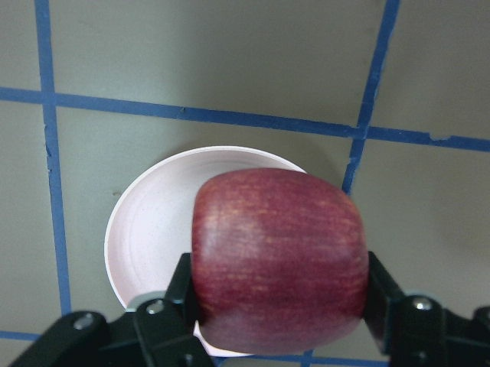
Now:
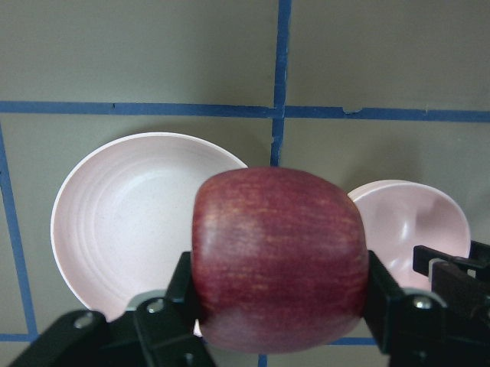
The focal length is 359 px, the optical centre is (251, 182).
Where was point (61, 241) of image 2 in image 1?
[113, 249]
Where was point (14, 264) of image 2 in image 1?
[55, 265]
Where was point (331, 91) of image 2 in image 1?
[422, 115]
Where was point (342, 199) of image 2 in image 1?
on the gripper
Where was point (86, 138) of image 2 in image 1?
[148, 142]
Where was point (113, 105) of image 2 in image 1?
[183, 110]
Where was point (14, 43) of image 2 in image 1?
[81, 31]
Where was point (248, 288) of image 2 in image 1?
moved
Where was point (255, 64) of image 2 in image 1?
[344, 79]
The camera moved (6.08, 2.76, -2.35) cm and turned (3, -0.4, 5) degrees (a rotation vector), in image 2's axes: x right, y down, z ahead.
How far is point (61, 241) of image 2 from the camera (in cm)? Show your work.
Same point in image 1: (113, 249)
Lens distortion: small
Corrected for the turn = (113, 249) rotated by (-3, 0.4, -5) degrees = (121, 280)
Disparity in x = 121 - 61 = 60 px
Pixels from centre = 121 - 251 = -130 px
Depth = (focal length · move right - pixels from centre · move ahead) / disparity = (359 · 6.08 - (-130) · (-2.35)) / 60 = (2182.72 - 305.5) / 60 = 1877.22 / 60 = 31.3 cm
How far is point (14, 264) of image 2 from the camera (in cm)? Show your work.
Same point in image 1: (55, 265)
Lens distortion: small
Corrected for the turn = (55, 265) rotated by (-3, 0.4, -5) degrees = (64, 302)
Disparity in x = 64 - 14 = 50 px
Pixels from centre = 64 - 251 = -187 px
Depth = (focal length · move right - pixels from centre · move ahead) / disparity = (359 · 6.08 - (-187) · (-2.35)) / 50 = (2182.72 - 439.45) / 50 = 1743.27 / 50 = 34.9 cm
